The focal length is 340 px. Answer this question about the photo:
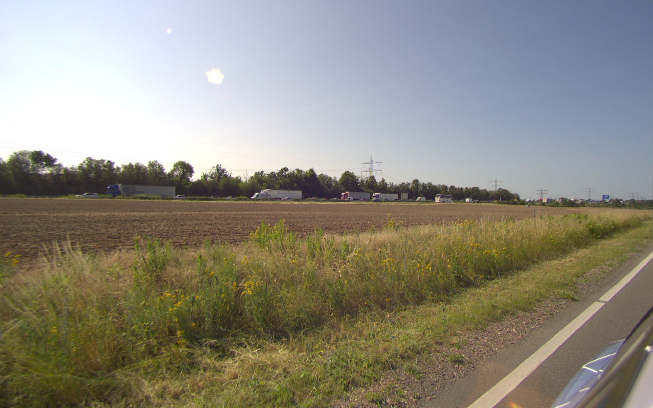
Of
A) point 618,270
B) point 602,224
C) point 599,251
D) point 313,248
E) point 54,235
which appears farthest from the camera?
point 602,224

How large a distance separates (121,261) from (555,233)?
41.7 ft

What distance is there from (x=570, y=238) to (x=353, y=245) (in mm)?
9707

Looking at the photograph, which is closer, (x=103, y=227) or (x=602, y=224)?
(x=103, y=227)

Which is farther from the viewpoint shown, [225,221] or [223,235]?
[225,221]

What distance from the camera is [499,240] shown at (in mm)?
9190

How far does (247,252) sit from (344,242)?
7.94ft

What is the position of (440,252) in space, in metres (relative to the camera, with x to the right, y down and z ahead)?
(2.77, 1.18, 7.92)

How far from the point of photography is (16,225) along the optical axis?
38.0 feet

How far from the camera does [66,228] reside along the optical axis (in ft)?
36.8

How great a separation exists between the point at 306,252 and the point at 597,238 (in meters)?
13.0

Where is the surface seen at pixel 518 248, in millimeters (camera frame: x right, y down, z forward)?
(5407, 1268, 9294)

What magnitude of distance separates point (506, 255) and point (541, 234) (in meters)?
3.88

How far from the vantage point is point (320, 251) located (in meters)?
6.81

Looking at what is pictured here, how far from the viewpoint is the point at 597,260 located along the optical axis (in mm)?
8757

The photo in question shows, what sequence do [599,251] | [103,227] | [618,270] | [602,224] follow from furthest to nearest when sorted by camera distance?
[602,224]
[103,227]
[599,251]
[618,270]

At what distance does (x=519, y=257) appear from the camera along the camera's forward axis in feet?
29.9

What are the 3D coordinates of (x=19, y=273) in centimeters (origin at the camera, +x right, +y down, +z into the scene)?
(-447, 105, 499)

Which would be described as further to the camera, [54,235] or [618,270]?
[54,235]

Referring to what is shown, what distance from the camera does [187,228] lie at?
39.3 feet

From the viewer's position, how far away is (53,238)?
9.05 m

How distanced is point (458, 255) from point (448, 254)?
32cm

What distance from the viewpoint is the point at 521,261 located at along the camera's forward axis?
354 inches
